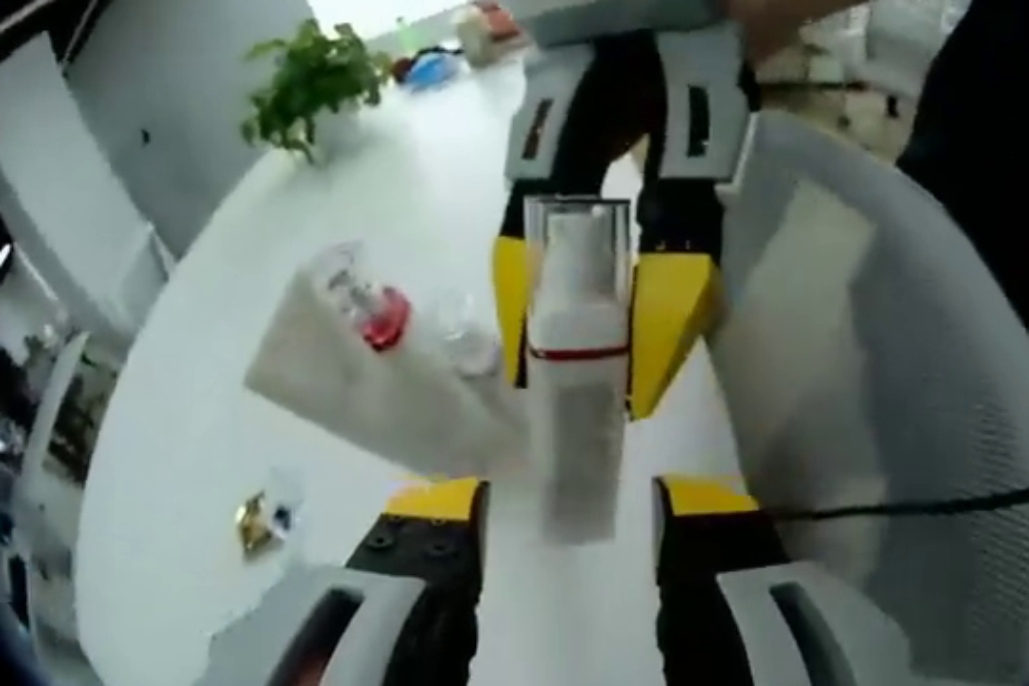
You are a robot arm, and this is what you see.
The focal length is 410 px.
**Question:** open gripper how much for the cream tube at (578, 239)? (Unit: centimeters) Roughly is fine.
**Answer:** 3 centimeters

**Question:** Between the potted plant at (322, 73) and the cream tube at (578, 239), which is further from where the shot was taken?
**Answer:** the potted plant

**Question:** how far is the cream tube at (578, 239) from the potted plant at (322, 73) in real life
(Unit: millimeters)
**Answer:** 881 millimeters

